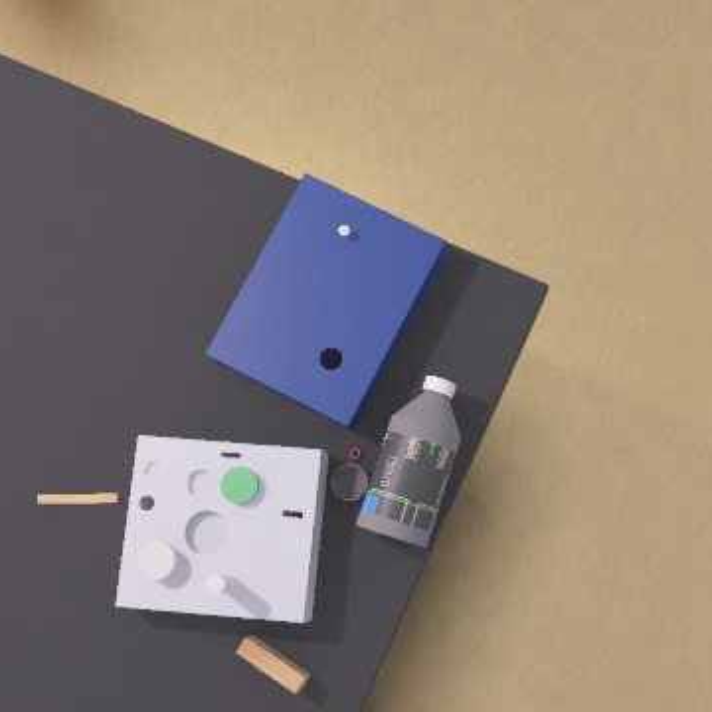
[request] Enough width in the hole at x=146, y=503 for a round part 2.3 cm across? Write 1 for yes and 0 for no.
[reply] 0
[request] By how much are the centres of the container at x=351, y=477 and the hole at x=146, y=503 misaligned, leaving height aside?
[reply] 18.9 cm
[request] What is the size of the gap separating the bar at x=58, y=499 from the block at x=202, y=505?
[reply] 2.6 cm
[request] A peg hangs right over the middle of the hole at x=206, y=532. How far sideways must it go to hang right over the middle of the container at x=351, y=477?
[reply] 13.9 cm
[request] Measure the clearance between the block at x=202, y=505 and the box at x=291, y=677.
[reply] 1.8 cm
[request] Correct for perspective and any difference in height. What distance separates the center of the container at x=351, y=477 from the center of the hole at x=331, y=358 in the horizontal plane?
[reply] 11.7 cm
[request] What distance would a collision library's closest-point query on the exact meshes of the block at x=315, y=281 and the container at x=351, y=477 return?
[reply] 3.3 cm
